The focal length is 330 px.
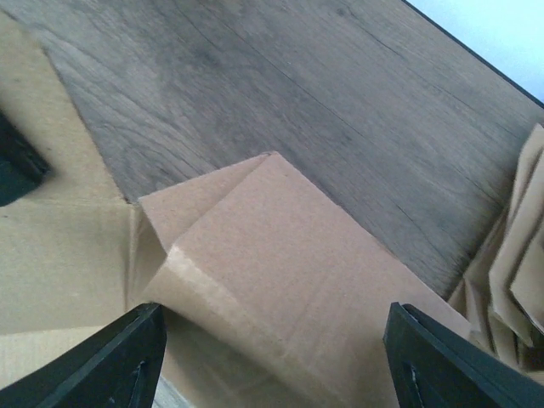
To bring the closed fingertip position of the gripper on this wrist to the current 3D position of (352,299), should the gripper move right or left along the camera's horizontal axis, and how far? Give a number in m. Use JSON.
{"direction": "right", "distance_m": 0.022}

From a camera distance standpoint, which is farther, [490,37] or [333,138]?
[490,37]

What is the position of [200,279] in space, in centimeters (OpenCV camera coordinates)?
(-1.8, 1.9, 8.3)

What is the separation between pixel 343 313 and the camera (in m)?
0.093

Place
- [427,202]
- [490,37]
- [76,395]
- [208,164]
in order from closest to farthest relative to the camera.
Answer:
1. [76,395]
2. [208,164]
3. [427,202]
4. [490,37]

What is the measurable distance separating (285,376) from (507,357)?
0.253 metres

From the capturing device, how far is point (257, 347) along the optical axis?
0.083m

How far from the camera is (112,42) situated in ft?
1.139

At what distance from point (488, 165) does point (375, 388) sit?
365 millimetres

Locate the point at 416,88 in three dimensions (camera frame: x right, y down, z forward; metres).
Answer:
(0.174, -0.137, 0.393)

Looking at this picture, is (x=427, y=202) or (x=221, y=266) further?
(x=427, y=202)

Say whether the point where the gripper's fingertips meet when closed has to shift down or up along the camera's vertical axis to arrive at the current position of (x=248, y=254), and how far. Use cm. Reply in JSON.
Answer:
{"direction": "up", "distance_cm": 2.1}

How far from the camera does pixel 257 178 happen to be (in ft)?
0.349

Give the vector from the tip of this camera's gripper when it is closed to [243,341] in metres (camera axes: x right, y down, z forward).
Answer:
(-0.008, 0.001, -0.011)

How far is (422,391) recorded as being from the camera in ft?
0.259

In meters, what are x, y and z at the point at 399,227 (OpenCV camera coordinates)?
(0.124, 0.023, 0.320)

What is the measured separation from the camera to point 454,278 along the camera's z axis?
1.012 ft

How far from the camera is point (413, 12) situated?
0.447 m

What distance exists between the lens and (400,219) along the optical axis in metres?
0.323

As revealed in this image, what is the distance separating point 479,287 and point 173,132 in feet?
1.022

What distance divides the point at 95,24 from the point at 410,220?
0.388m

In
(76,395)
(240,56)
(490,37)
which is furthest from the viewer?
(490,37)

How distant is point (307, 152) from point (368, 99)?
0.350 feet

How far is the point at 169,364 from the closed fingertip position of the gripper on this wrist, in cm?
4.1

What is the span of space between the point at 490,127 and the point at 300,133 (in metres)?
0.234

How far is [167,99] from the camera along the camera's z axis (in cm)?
33.2
